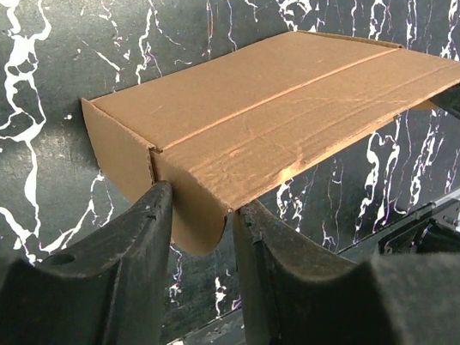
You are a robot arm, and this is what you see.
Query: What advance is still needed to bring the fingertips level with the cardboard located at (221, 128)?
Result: 2.5 centimetres
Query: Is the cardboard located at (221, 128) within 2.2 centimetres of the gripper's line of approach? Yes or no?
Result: yes
